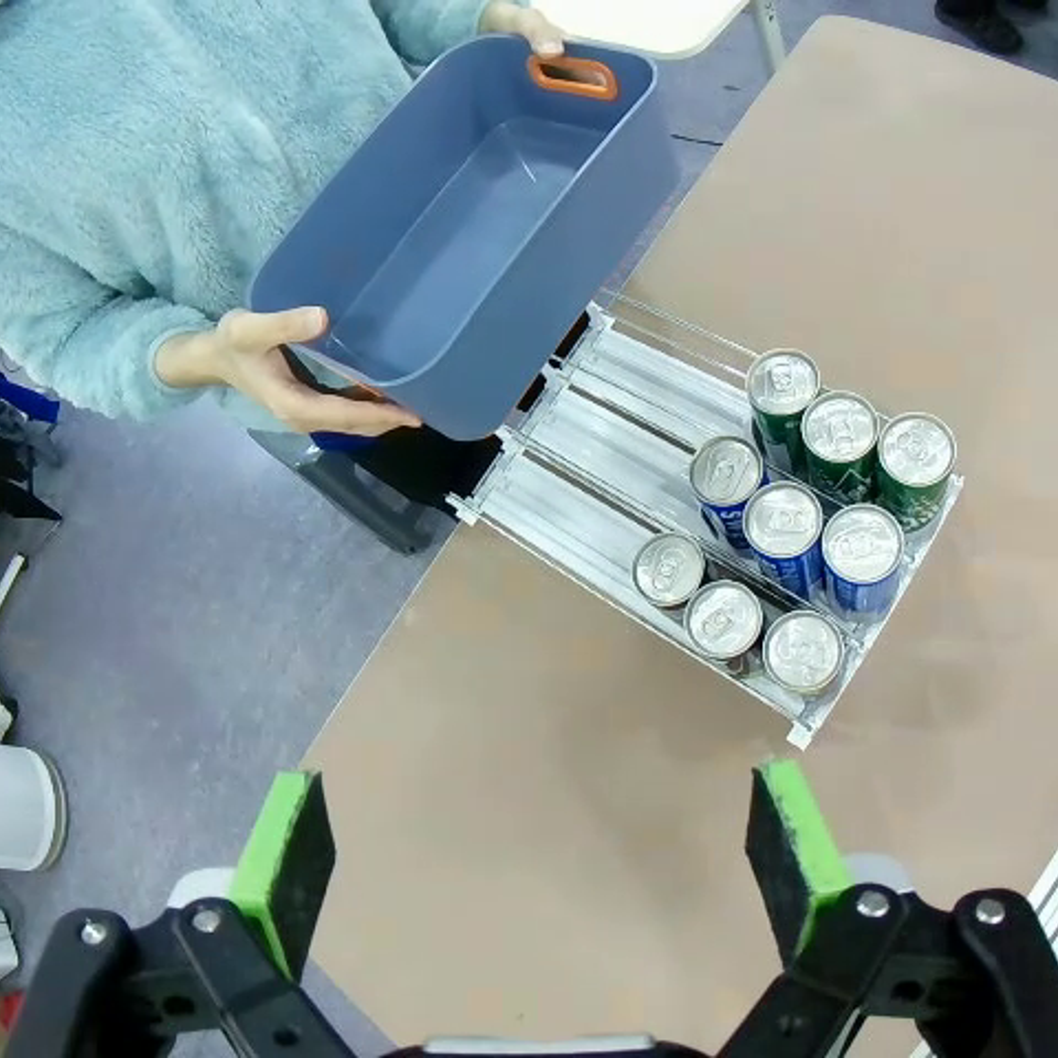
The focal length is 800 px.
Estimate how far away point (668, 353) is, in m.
0.715
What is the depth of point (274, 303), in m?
0.530
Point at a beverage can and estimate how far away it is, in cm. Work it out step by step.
Pixel: (783, 527)
Edges: (747, 538), (818, 540)
Size in pixels = sqrt((818 - 747)**2 + (540 - 538)**2) = 71 px
Real size ~ 4.6 cm
Depth = focal length * real size / size in pixels = 800 * 4.6 / 71 = 51.8 cm
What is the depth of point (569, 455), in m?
0.722
